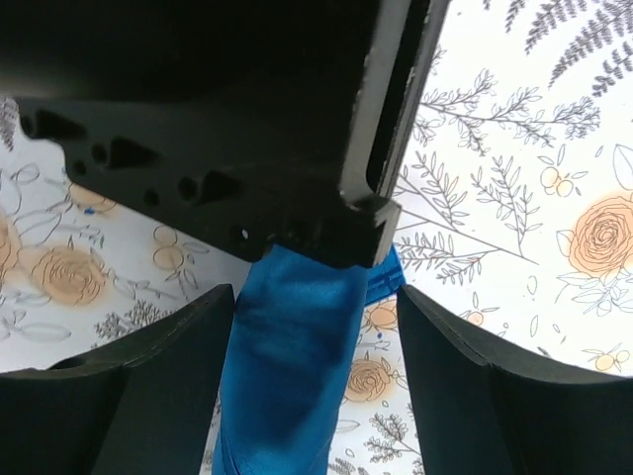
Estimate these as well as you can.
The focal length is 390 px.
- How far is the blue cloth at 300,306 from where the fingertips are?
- I estimate 1.2 cm.
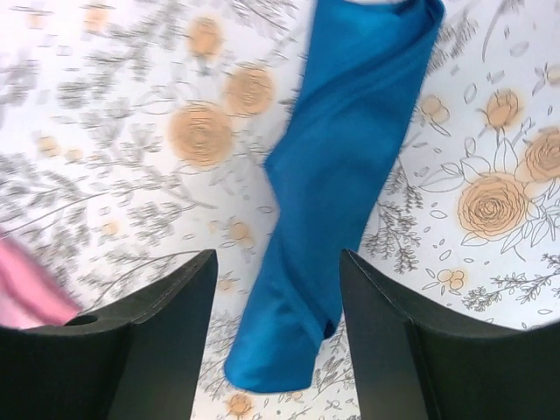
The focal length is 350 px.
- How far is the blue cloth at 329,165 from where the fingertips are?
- I estimate 6.4 cm.
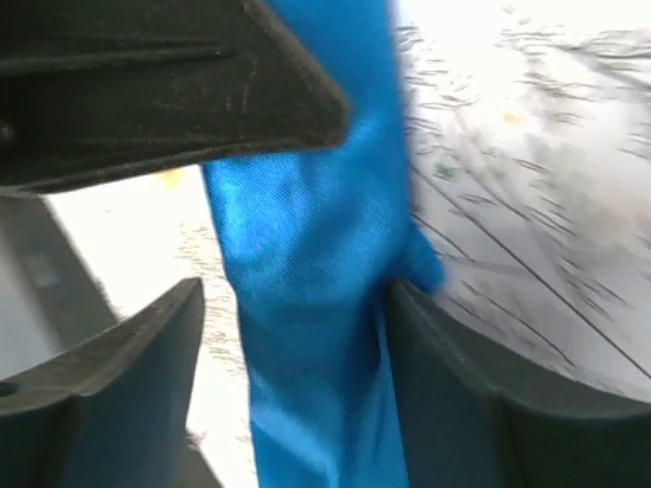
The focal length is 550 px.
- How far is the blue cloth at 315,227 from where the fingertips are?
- I estimate 2.4 cm.
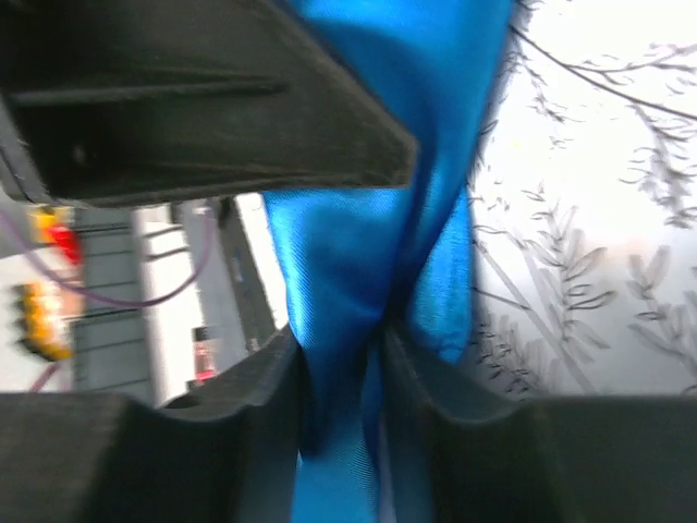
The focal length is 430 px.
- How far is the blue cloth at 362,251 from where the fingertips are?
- I estimate 4.3 cm.
